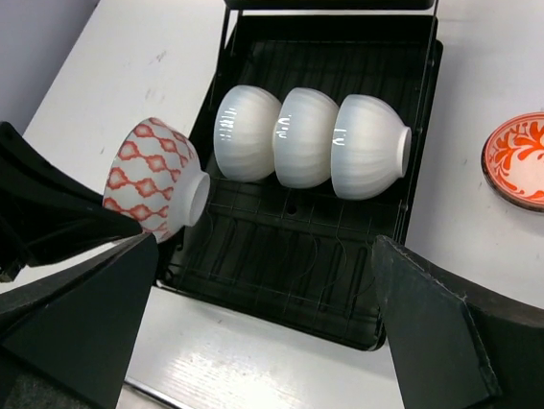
[request] How far away does the spot at pixel (107, 201) sit from the point where this was shot? (in centimeters) Digits only.
[reply] 28.6
[request] The spot at pixel (466, 336) — depth? (in centimeters) Digits only.
[reply] 7.5
[request] Where along the depth axis is the spot at pixel (540, 253), counting from the camera? (in centimeters) Digits only.
[reply] 42.8
[request] Which is closer to the camera if you compare the spot at pixel (279, 372) and the spot at pixel (54, 337)?
[reply] spot at pixel (54, 337)
[request] Could you figure out which of the spot at pixel (11, 379) and the spot at pixel (301, 292) is farther away?
[reply] spot at pixel (301, 292)
